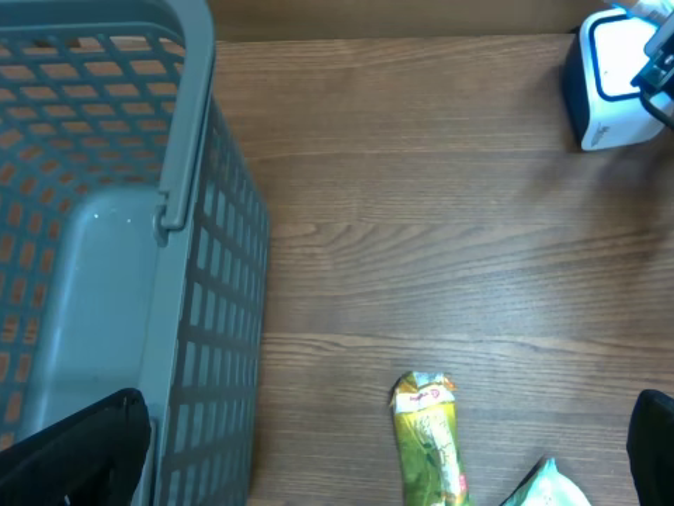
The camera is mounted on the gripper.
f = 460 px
Prompt: Say how far the spot at pixel (268, 51) is from the spot at pixel (664, 236).
(A) 248 mm
(B) 528 mm
Response: B

Prompt: Say how far the spot at pixel (524, 156) is from the spot at pixel (506, 451).
(A) 319 mm
(B) 148 mm
Response: A

Prompt: Say how far the spot at pixel (420, 301) is from the spot at pixel (68, 37).
(A) 112 mm
(B) 668 mm
(C) 368 mm
(D) 203 mm
Response: C

Prompt: From where the camera sits, does the spot at pixel (639, 314) lie nearer than the spot at pixel (268, 51)?
(A) No
(B) Yes
Response: B

Prompt: How far does the spot at pixel (664, 236) lie from the point of view of this shot?
(A) 455 mm
(B) 289 mm
Response: A

Prompt: If I'm looking through this camera, how far away is the spot at pixel (68, 37)?
(A) 675 mm
(B) 1416 mm
(C) 322 mm
(D) 153 mm
Response: C

Prompt: The spot at pixel (524, 156) vs the spot at pixel (506, 451): is the first one nearer the camera?
(A) No
(B) Yes
Response: A

